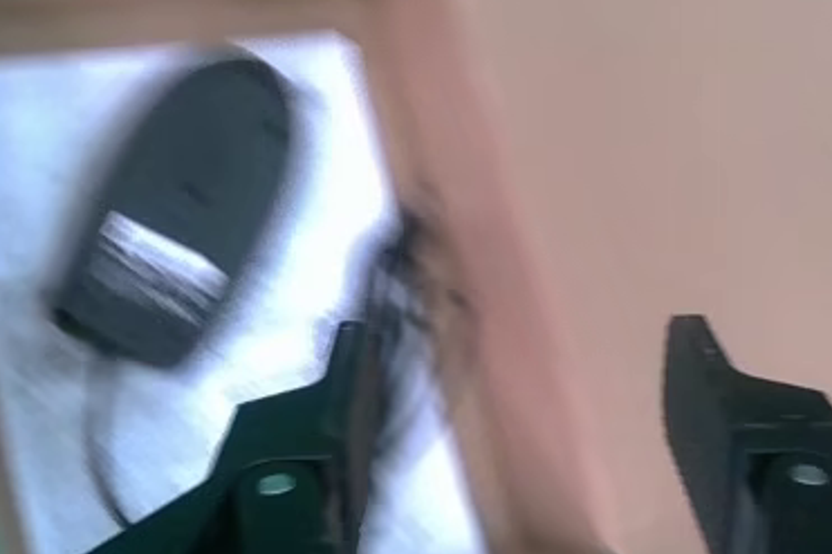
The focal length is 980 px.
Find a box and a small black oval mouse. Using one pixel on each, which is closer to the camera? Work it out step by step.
Box: pixel (664, 99), depth ≈ 37.2 cm
Small black oval mouse: pixel (176, 218), depth ≈ 30.8 cm
Comparison: 30.8 < 37.2
Closer: small black oval mouse
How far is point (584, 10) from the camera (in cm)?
36.3
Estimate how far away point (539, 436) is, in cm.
35.2
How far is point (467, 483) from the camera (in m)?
0.364
